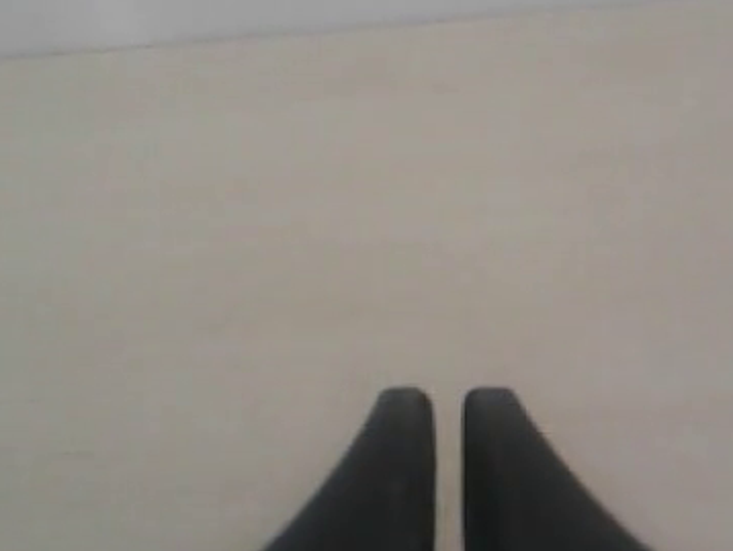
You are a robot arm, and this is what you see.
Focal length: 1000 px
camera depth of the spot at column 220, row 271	45.7 centimeters.
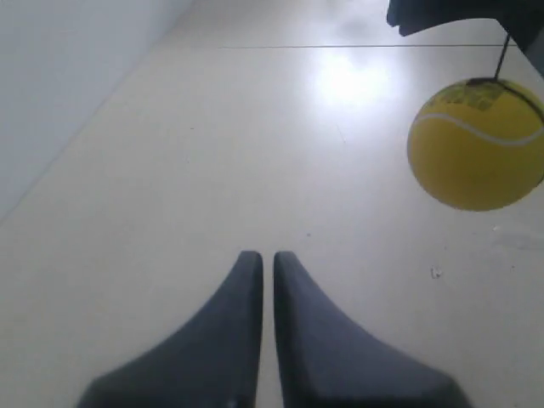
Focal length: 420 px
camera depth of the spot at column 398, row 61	72.9 centimeters.
